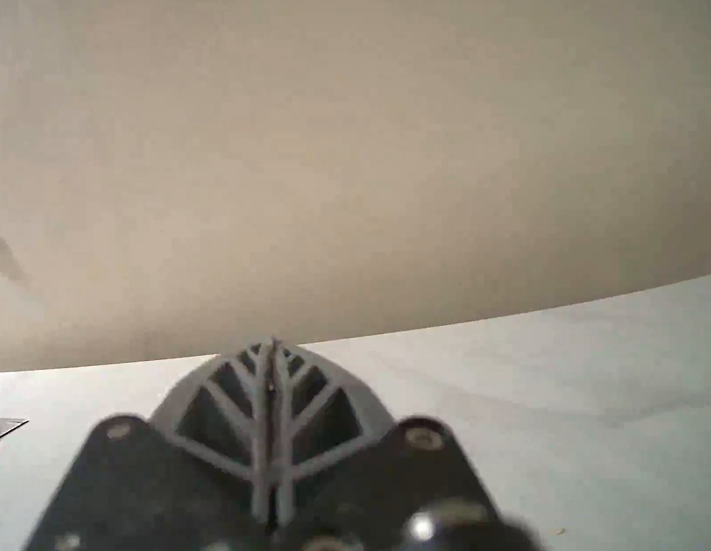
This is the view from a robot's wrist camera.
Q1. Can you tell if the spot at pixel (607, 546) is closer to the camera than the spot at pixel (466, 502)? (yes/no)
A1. no

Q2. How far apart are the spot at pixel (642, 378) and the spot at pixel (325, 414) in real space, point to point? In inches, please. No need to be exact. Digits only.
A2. 19

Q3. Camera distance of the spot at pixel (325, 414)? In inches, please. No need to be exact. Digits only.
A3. 4

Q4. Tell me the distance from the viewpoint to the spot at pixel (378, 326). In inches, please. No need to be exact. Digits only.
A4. 37

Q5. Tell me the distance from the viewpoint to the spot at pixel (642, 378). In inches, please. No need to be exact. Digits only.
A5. 18

